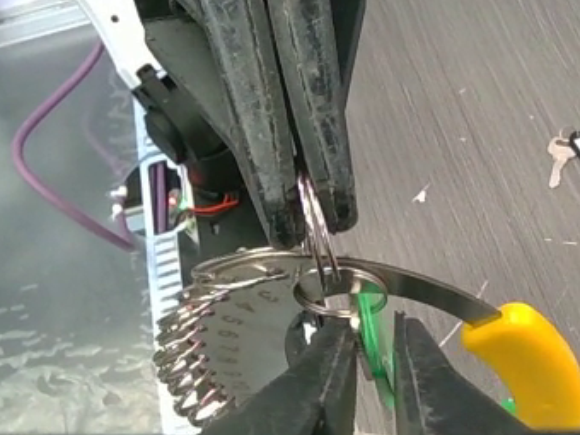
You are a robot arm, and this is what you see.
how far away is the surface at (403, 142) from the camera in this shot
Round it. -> 23 in.
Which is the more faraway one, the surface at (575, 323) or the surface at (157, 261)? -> The surface at (157, 261).
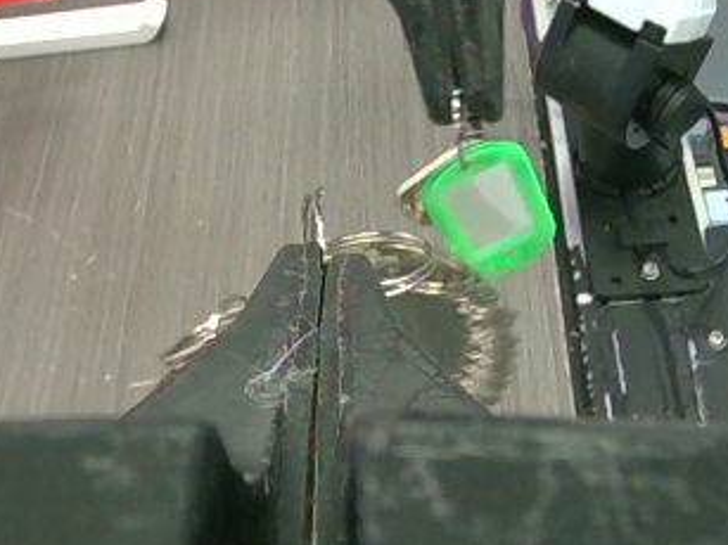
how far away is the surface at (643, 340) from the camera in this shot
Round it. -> 22 in.
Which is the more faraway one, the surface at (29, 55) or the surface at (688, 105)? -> The surface at (29, 55).
